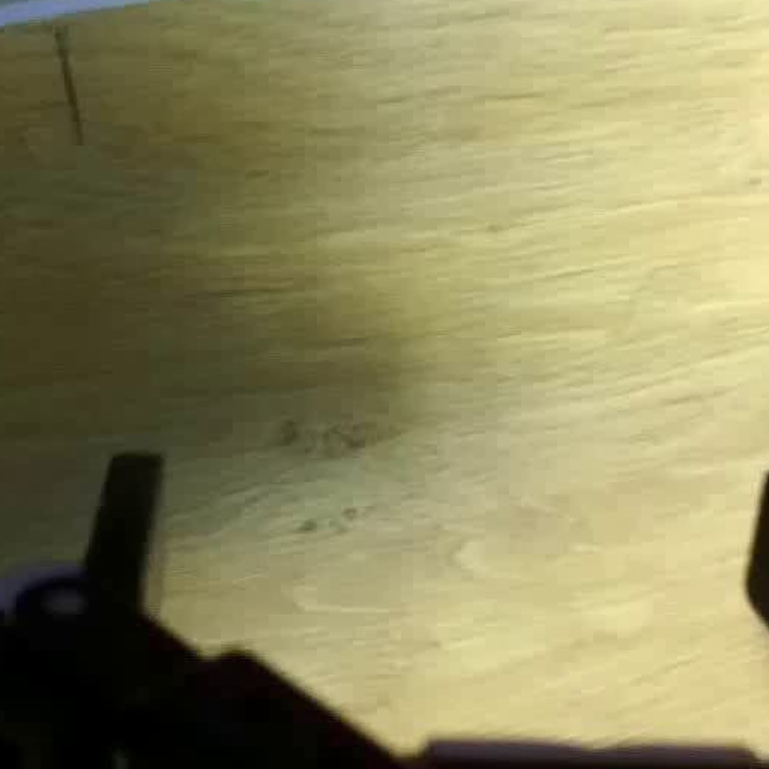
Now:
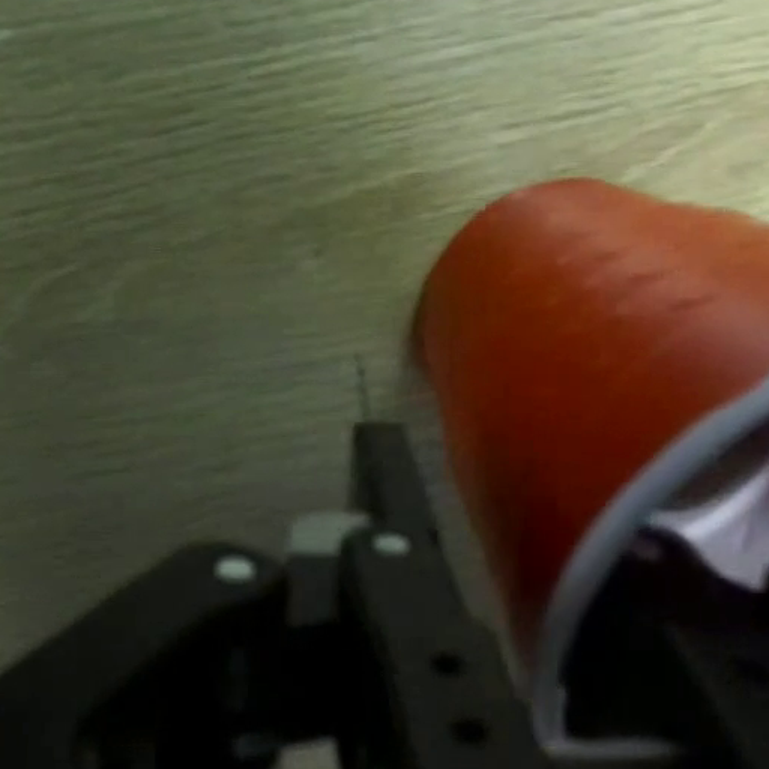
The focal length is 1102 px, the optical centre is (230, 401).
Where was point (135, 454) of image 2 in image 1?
out of view
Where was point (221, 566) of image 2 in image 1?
on the gripper
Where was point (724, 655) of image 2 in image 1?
on the gripper
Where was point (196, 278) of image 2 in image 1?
out of view
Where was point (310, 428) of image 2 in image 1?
out of view
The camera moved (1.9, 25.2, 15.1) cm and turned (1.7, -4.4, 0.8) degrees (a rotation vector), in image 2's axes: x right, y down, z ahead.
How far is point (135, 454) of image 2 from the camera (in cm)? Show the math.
In image 1: out of view, so can't triangulate
Depth by eye ≈ 24.6 cm
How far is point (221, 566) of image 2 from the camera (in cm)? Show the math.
In image 1: it moves with the camera, so can't triangulate
Depth by eye ≈ 12.3 cm
